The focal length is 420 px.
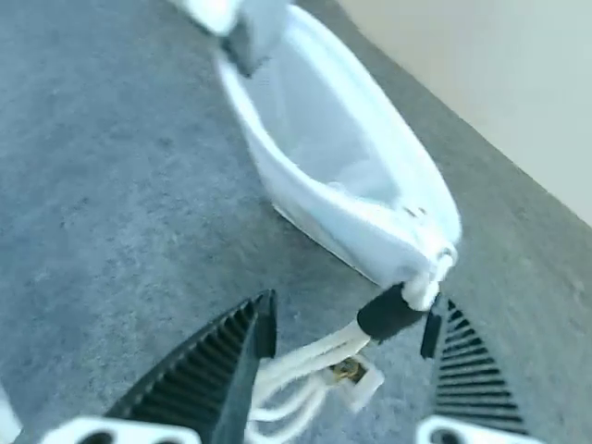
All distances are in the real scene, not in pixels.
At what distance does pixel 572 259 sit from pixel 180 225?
35.6 centimetres

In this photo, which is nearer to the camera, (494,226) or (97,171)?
(97,171)

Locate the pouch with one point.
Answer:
[333,157]

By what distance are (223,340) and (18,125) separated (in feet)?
1.12

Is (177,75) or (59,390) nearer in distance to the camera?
(59,390)

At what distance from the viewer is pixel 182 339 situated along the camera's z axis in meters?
0.26

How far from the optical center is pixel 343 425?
24.9cm

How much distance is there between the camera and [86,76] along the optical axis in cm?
40.1

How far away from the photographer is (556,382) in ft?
0.99

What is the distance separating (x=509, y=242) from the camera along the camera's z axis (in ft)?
1.28

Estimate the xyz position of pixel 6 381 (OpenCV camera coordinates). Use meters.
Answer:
(-0.162, 0.086, 0.224)

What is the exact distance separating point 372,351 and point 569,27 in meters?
0.35

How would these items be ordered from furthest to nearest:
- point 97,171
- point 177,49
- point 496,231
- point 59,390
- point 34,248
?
1. point 177,49
2. point 496,231
3. point 97,171
4. point 34,248
5. point 59,390

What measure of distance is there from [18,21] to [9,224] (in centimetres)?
28.0

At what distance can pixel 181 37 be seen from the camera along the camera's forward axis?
48.7 centimetres

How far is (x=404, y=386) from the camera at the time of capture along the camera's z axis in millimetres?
273

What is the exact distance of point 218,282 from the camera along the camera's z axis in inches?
11.45

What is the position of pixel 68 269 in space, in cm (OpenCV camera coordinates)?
(-15.5, 3.1, 27.2)
